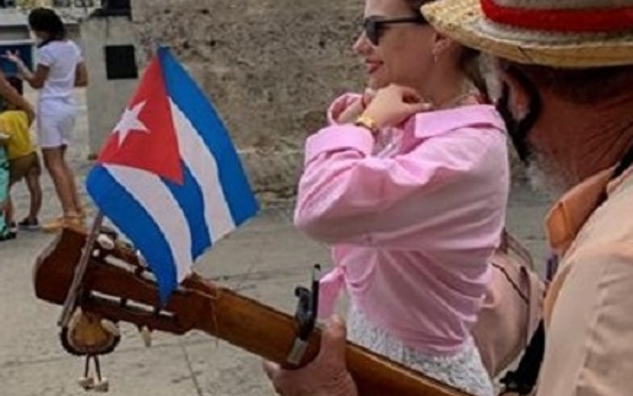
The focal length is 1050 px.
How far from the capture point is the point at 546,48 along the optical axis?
49.2 inches

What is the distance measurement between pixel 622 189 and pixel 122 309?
782 mm

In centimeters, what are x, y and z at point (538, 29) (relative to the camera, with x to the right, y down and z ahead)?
(27, -21, 127)

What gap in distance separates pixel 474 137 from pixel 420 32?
300 millimetres

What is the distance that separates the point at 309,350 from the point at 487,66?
0.50m

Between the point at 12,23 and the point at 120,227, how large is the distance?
7525 centimetres

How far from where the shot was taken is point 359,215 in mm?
1922

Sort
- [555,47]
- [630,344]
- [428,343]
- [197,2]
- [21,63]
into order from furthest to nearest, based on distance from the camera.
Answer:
[21,63], [197,2], [428,343], [555,47], [630,344]

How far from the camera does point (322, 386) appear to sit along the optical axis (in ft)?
5.13

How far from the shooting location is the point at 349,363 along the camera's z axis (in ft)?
5.31

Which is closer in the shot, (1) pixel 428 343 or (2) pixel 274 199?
(1) pixel 428 343

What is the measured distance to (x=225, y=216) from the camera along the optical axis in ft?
6.14

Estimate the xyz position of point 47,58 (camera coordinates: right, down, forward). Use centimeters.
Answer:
(-206, -106, 798)

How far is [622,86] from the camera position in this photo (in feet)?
4.24

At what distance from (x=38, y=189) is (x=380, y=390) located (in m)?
6.86

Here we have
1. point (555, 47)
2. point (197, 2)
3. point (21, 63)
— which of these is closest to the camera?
point (555, 47)

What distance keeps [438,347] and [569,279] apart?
1.02 m

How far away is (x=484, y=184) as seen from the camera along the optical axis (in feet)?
6.64

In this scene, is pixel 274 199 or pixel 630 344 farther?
pixel 274 199

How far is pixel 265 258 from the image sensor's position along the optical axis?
589 centimetres

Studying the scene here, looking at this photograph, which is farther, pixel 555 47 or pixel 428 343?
pixel 428 343

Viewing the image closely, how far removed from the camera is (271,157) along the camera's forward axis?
23.6 feet

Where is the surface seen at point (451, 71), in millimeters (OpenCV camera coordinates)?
(283, -265, 2189)
